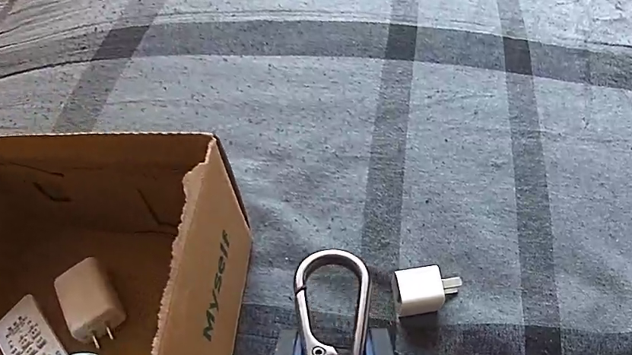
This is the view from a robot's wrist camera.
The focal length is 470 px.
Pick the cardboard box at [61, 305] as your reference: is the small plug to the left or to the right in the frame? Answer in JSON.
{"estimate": "right"}
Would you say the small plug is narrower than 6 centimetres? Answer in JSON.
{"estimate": true}
